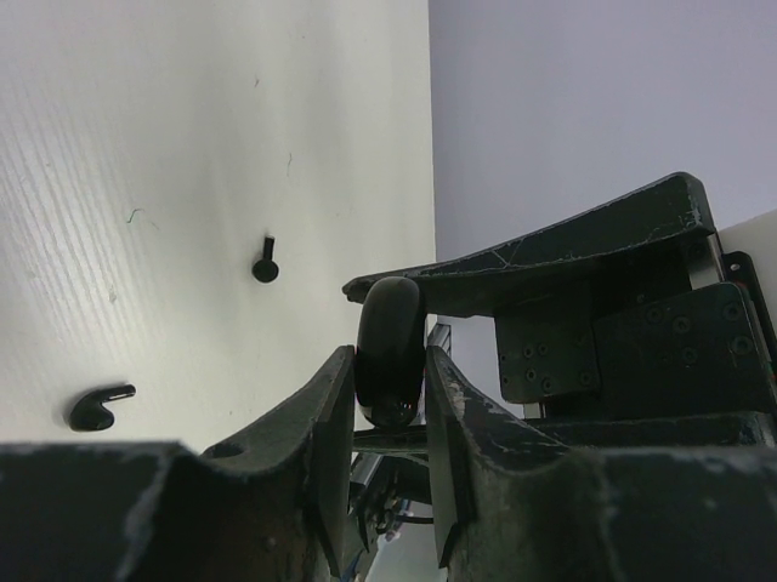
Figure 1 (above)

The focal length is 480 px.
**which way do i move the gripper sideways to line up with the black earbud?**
left

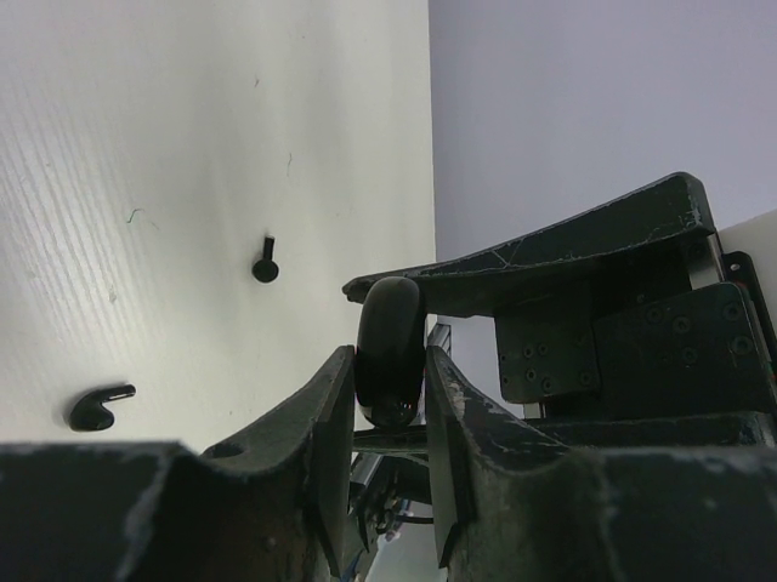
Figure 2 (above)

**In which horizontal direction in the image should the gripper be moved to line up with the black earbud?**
left

